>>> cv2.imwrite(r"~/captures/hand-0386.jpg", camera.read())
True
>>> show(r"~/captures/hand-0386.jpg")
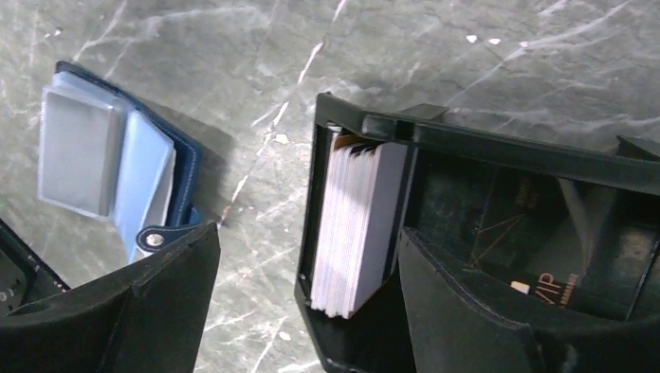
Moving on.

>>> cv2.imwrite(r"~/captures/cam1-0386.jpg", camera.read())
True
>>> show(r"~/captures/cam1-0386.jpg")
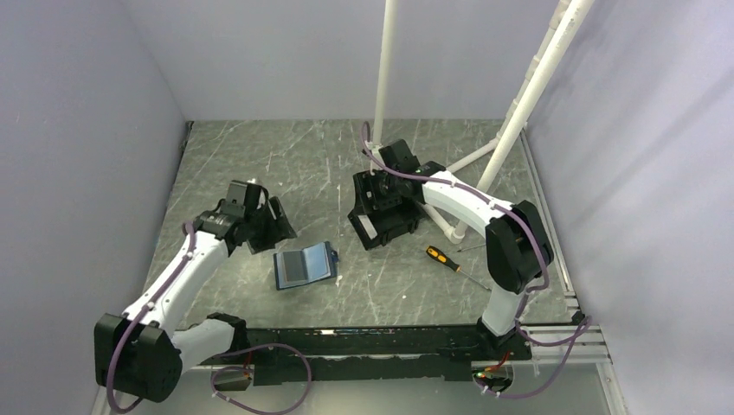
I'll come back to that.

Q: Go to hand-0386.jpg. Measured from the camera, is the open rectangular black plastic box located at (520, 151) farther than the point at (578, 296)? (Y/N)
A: N
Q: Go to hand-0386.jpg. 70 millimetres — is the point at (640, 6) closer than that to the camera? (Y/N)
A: N
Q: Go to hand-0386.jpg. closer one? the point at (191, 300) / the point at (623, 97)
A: That's the point at (191, 300).
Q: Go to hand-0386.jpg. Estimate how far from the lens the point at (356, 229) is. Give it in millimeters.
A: About 189 millimetres from the camera.
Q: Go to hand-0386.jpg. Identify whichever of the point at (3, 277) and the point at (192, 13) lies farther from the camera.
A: I think the point at (3, 277).
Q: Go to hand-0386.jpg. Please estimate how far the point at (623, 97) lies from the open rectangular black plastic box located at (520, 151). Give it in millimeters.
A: About 92 millimetres apart.
